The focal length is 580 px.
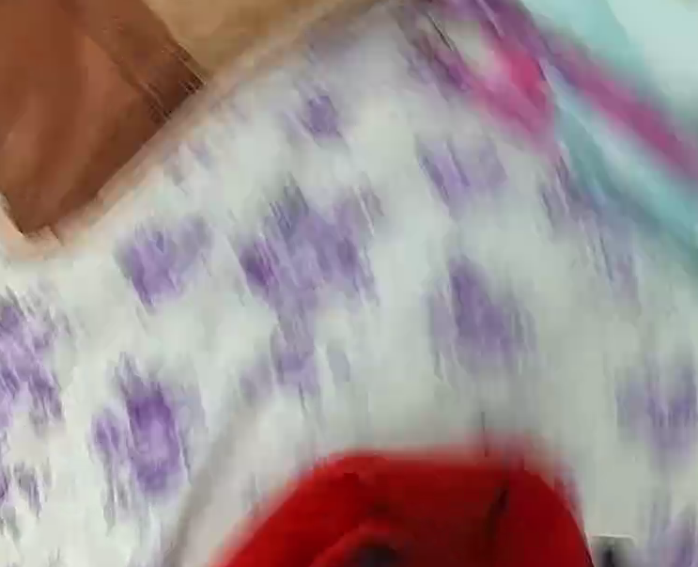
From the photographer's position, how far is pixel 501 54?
29.5cm

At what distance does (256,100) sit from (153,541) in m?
0.215

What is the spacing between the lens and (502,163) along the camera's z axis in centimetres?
26.3

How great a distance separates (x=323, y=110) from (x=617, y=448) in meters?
0.211

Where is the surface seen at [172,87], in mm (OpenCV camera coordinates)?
(-93, -102, 276)

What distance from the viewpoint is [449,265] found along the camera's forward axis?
0.232 meters

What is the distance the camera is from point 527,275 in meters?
0.225

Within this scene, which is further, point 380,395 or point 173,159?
point 173,159

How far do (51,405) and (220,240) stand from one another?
100 mm

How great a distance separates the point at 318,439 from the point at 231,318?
0.209ft

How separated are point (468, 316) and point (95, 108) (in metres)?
0.209

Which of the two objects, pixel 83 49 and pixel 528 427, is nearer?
pixel 528 427

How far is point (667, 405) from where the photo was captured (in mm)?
196

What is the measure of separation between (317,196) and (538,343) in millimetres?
116

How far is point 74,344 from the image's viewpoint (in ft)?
0.758

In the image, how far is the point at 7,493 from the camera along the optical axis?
0.200 metres

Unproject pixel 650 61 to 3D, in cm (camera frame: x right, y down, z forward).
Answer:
(12.8, -10.9, 22.7)

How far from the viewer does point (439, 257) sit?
235 millimetres

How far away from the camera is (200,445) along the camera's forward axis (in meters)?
0.195

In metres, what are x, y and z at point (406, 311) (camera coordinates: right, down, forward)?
(0.022, 0.011, 0.222)

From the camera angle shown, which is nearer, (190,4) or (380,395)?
(380,395)
